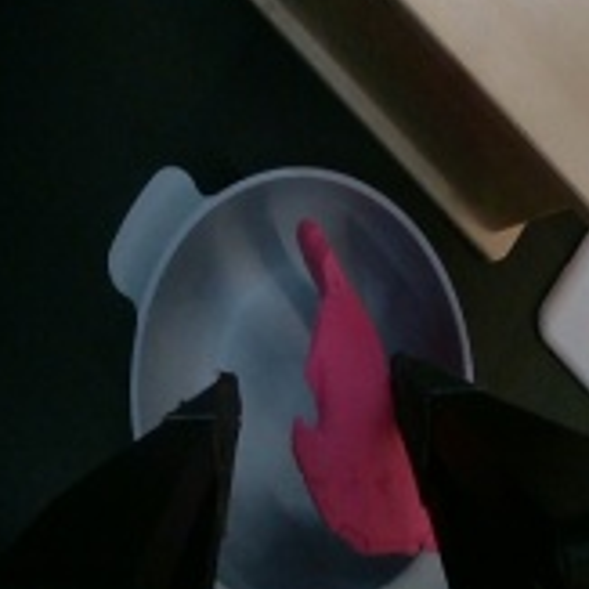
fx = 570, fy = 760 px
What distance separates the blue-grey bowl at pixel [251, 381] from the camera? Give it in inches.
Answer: 10.3 inches
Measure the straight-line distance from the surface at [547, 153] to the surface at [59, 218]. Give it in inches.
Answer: 8.4 inches
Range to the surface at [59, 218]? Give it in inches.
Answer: 10.5 inches
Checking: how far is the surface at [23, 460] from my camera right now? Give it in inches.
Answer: 10.5 inches
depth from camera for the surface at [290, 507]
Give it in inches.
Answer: 10.2 inches
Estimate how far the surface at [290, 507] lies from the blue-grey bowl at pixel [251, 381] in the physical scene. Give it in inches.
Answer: 1.9 inches
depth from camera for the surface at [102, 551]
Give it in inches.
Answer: 3.0 inches
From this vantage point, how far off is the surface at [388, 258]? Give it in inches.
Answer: 9.8 inches
